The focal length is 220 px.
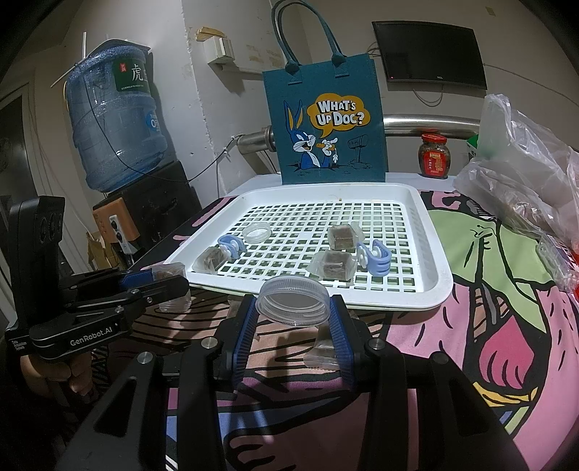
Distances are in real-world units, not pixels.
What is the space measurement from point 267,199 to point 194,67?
17.38 inches

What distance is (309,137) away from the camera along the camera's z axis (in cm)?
47.5

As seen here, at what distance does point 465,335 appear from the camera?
5.10 inches

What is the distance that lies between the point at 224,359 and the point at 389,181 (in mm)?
480

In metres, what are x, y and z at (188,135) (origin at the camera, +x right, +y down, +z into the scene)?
(-0.294, -0.309, 0.534)

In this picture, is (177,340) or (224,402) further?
(177,340)

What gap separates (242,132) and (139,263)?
1.673 ft

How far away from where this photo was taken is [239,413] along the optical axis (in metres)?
0.123

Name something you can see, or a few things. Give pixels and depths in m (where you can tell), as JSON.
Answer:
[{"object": "clear round lid", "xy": [294, 306]}, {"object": "red-lidded jar", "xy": [434, 156], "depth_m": 0.398}, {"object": "water bottle", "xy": [116, 123]}, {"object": "small clear lid", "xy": [256, 232]}]

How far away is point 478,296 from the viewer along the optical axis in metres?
0.154

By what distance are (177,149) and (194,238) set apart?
44.5 cm

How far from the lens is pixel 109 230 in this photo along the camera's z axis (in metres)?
0.434

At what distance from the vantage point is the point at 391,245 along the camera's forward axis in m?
0.236

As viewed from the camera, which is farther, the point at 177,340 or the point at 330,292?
the point at 177,340

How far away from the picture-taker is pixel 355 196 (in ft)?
1.154

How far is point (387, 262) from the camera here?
0.192 m

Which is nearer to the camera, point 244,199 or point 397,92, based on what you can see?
point 244,199

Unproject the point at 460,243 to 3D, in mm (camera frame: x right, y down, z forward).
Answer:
(215, 0, 223)
